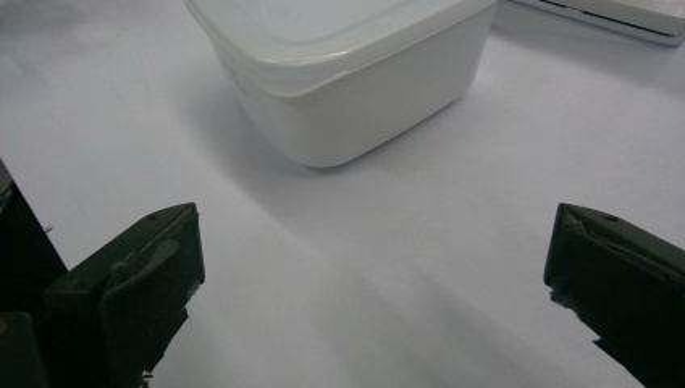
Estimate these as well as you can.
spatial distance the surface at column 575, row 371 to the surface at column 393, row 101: 12.2 cm.
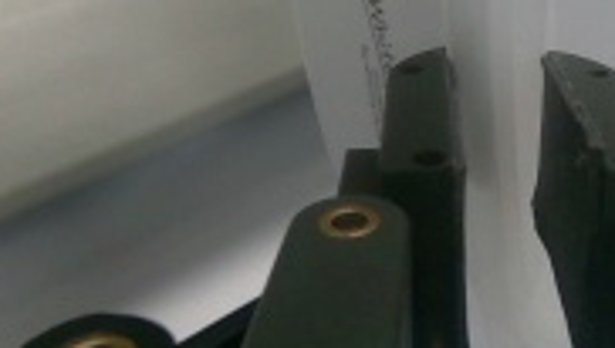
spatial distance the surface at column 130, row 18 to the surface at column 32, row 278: 8.9 cm.
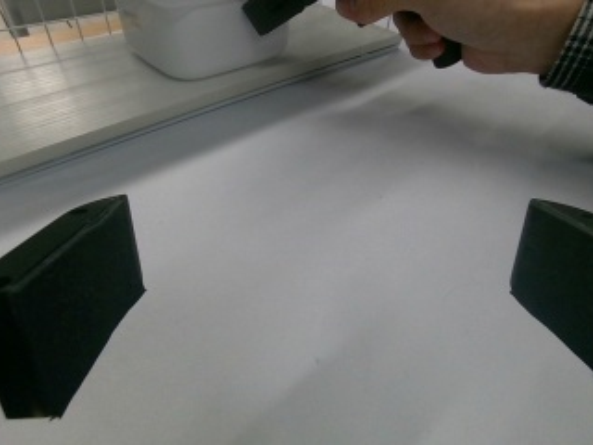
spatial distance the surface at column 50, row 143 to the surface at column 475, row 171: 27.0 cm.
